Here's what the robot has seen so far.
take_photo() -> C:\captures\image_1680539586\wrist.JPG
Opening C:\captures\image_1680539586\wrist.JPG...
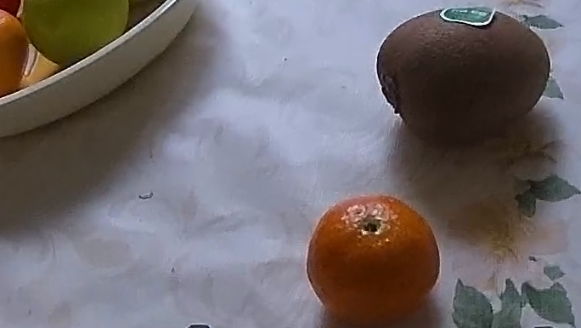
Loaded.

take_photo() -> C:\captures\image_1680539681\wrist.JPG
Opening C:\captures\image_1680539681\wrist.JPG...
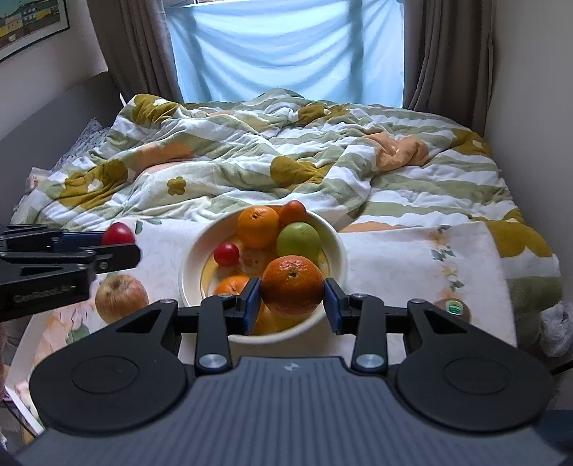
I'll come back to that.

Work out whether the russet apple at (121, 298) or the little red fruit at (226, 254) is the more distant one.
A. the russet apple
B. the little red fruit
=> B
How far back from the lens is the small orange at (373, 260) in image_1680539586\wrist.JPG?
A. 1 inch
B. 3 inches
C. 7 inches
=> C
